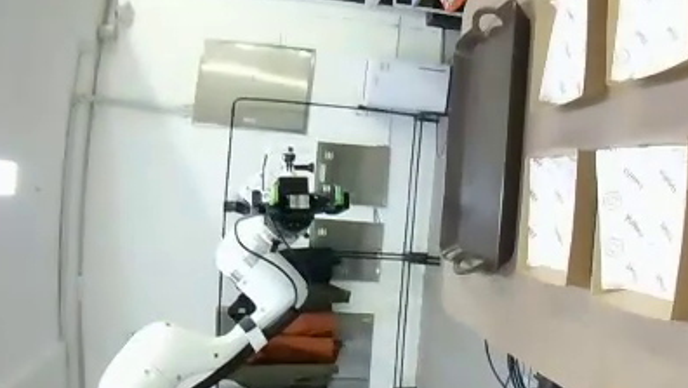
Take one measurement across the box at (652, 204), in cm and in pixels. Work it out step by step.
Physical span ≈ 14.5 cm
Endpoints: (647, 315), (655, 144)
Span in the image = √((655 - 647)² + (315 - 144)²) = 171 px
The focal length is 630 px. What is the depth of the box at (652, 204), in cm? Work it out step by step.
Depth = focal length × physical span / span in the image = 630 × 14.5 / 171 = 53.4 cm
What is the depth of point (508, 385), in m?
1.057
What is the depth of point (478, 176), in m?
0.987
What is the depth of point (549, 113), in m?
0.754
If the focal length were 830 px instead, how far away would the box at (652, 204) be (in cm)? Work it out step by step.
Depth = focal length × physical span / span in the image = 830 × 14.5 / 171 = 70.4 cm
